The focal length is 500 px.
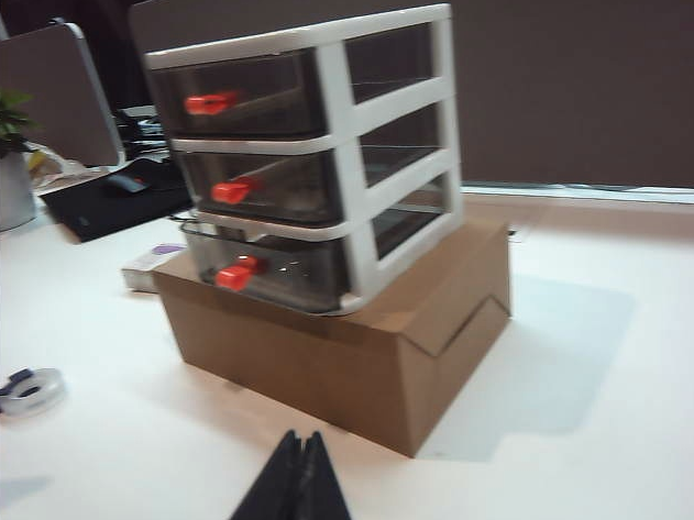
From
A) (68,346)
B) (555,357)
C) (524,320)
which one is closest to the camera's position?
(555,357)

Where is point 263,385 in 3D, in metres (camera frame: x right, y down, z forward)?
(-0.063, 0.095, 0.381)

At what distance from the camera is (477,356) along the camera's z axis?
37.5cm

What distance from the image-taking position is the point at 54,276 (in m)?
0.681

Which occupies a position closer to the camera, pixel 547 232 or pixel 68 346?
pixel 68 346

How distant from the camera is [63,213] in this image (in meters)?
0.877

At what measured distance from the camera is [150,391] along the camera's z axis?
0.416 meters

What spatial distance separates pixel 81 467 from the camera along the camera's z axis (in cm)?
34.8

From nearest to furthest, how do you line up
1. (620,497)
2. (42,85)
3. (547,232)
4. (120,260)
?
(620,497) → (547,232) → (120,260) → (42,85)

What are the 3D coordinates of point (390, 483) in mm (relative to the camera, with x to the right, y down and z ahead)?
(26, 132, 297)

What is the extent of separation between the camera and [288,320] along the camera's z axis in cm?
32.3

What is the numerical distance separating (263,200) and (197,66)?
0.275 ft

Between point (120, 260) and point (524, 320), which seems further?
point (120, 260)

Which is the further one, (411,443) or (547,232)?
(547,232)

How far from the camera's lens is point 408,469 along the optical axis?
0.304 meters

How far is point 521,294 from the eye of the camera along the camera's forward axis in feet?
1.518

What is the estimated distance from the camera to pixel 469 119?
67.0cm

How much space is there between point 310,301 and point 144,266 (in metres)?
0.359

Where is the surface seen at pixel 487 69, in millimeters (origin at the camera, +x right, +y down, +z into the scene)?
(176, -238, 625)

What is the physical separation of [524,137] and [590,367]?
372 mm

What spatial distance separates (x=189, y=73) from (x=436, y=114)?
0.165 metres

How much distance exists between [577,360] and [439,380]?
12.0 cm

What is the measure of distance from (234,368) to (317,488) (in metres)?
0.329
